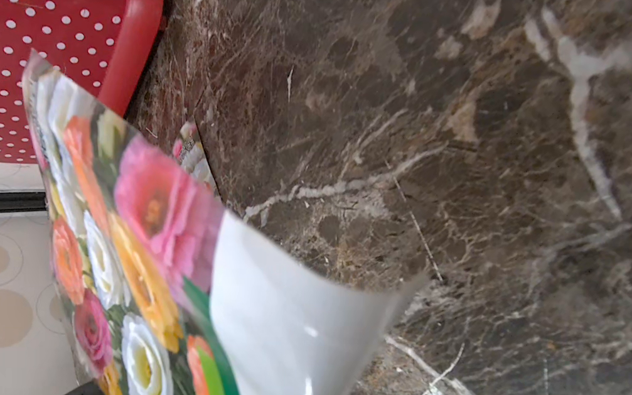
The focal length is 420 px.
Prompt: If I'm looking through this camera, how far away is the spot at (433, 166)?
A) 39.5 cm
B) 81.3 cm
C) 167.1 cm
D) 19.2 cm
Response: D

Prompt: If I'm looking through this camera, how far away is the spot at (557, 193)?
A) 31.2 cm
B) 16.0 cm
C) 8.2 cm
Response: B

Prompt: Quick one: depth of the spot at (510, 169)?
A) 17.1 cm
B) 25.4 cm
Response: A

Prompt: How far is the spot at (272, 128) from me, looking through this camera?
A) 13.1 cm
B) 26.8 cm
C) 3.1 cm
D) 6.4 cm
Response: B

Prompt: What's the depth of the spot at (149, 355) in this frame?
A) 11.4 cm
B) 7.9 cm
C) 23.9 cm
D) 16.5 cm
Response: A

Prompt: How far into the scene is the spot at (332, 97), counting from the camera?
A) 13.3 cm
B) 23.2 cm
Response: B

